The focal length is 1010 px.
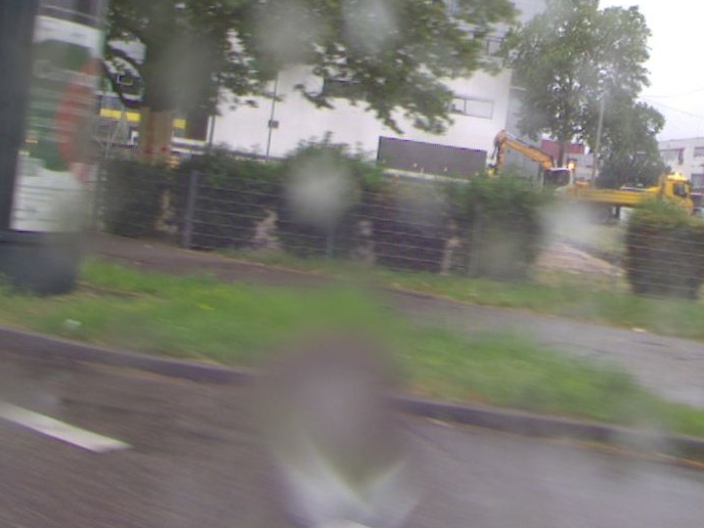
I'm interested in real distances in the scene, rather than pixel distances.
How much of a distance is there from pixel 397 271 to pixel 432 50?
6.80 metres

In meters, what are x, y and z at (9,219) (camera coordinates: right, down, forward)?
(-3.00, -0.39, 9.20)

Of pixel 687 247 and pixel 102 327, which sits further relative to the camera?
pixel 687 247

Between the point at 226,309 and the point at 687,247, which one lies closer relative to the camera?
the point at 226,309

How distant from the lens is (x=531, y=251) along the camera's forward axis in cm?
1840

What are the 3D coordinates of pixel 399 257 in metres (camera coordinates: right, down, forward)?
(0.86, -0.11, 17.97)

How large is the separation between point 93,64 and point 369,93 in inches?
485

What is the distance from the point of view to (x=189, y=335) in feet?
26.0

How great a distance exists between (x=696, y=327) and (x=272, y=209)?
7.99 m

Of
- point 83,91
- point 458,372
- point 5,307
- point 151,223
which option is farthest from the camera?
point 151,223

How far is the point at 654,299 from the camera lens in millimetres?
17818

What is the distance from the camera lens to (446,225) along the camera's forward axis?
58.3ft

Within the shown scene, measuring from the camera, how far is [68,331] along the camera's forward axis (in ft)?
26.0

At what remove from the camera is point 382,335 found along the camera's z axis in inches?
329

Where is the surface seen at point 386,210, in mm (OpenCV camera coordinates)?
(626, -912, 17799)

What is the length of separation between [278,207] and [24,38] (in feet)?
32.1

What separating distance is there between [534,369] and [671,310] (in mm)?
8273

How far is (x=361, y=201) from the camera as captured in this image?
18.2m

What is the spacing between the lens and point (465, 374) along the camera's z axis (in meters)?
7.72

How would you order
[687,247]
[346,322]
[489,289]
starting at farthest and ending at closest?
[687,247], [489,289], [346,322]

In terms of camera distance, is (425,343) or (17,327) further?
(425,343)

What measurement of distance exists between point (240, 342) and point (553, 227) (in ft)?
37.7

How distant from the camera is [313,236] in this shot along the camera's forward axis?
18.1 m
